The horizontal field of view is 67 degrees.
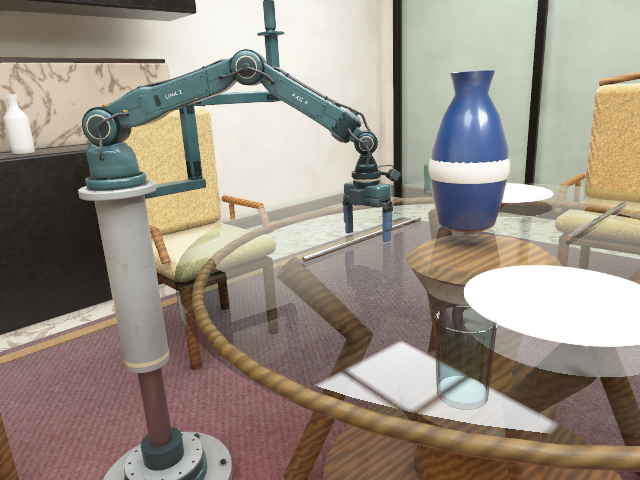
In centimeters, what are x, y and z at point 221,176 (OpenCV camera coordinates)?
(-82.6, -53.2, 405.4)

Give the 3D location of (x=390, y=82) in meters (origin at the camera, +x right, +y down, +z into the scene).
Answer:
(0.746, -1.666, 5.115)

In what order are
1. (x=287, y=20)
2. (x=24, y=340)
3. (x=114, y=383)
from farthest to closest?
(x=287, y=20) > (x=24, y=340) > (x=114, y=383)

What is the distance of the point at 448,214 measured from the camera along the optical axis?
3.913 ft

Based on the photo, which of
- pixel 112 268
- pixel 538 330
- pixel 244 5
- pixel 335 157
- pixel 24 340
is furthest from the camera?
pixel 335 157

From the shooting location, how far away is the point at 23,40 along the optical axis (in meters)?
2.924

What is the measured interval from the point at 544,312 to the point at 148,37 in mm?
3472

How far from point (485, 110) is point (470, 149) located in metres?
0.097

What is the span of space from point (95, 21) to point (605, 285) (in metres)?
3.425

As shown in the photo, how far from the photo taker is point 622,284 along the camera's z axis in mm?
806

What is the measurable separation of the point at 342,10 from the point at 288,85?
13.277 feet

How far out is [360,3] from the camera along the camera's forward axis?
4811 mm

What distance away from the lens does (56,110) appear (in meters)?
2.803

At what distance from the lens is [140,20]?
3.377m

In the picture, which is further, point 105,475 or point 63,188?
point 63,188

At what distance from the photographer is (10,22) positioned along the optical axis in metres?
2.864

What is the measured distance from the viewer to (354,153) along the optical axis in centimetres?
513.7

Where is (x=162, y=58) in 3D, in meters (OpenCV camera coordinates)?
(-1.150, -1.326, 3.531)

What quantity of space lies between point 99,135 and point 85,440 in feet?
3.641

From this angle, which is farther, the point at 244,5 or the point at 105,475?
the point at 244,5

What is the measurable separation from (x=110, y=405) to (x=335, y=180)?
11.628ft

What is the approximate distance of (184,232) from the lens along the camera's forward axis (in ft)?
7.646

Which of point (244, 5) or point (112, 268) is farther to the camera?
point (244, 5)
